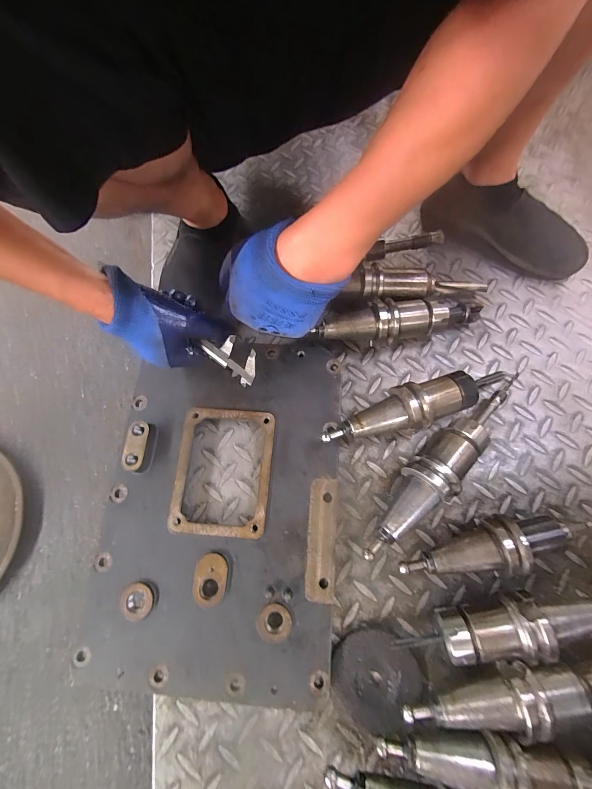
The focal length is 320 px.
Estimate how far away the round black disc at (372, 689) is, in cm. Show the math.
Endpoints: (377, 626), (378, 737)
Real size ≈ 11.6 cm
Size in pixels = √((378 - 377)² + (737 - 626)²) = 111 px
Distance = focal length · real size / size in pixels = 320 · 11.6 / 111 = 33.4 cm
